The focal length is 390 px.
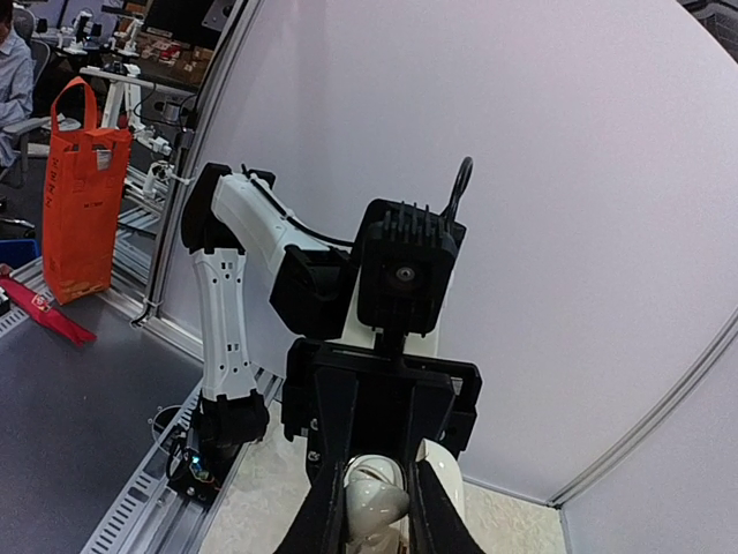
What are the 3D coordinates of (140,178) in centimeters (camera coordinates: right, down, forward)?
(-71.7, -30.2, 105.6)

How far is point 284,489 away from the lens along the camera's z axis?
540mm

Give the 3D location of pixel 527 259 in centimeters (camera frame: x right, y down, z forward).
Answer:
(24.1, -2.5, 57.3)

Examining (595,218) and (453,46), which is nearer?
(453,46)

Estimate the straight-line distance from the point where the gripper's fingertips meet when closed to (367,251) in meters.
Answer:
0.084

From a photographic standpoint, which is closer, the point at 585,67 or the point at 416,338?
the point at 416,338

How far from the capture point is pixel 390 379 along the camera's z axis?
0.582 feet

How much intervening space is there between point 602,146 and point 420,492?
576 millimetres

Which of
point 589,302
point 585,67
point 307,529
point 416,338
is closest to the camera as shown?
point 307,529

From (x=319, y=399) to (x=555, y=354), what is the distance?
0.595m

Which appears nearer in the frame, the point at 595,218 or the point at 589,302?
the point at 595,218

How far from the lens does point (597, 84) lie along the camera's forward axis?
1.481 feet

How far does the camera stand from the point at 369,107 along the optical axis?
51.2 centimetres

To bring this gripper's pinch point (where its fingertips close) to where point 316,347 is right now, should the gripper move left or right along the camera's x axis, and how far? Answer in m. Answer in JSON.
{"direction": "left", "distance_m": 0.029}

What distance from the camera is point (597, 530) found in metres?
0.629

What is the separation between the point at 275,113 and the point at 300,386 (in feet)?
1.490

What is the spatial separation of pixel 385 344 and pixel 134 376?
0.565 meters

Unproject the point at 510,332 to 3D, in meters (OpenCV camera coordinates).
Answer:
(0.234, 0.096, 0.629)

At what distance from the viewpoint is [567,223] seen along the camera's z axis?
54.1cm

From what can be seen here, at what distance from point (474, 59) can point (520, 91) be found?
7.7 cm

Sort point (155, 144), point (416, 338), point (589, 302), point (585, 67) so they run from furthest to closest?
point (155, 144) → point (589, 302) → point (585, 67) → point (416, 338)

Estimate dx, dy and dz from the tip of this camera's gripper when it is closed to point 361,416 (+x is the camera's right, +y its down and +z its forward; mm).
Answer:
(-6, 15, 88)

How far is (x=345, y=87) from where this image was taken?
504 mm

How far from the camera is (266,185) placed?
0.460 metres

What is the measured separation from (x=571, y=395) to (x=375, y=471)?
2.299ft

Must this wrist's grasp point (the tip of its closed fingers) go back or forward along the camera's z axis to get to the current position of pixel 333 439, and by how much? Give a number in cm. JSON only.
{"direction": "forward", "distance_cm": 5.3}

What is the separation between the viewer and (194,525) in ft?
1.376
